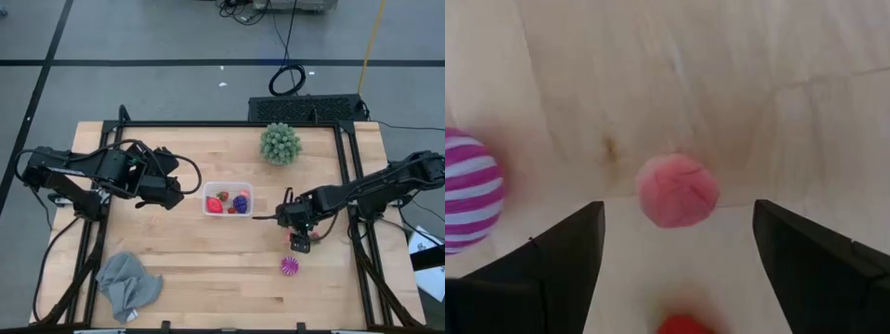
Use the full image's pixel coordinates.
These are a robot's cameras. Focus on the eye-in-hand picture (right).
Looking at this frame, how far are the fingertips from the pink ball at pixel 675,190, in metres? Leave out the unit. 0.009
